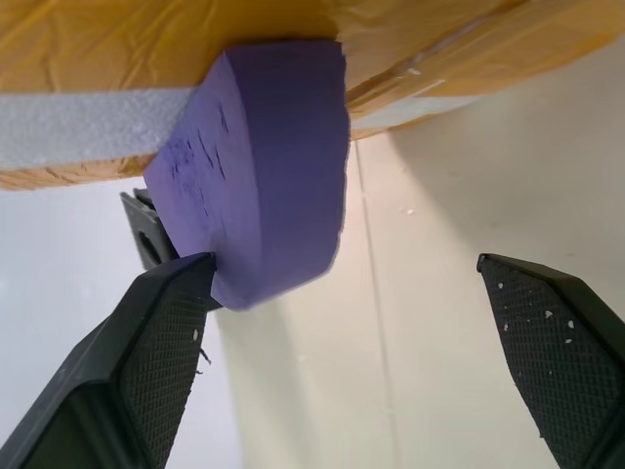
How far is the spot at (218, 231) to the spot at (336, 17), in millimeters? 55 mm
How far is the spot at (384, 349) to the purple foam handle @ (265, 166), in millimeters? 244 mm
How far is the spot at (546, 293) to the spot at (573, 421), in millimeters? 23 mm
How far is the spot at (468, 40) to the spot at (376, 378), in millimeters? 270 mm
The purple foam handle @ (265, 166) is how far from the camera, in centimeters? 7.1 cm
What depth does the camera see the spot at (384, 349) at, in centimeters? 28.7 cm
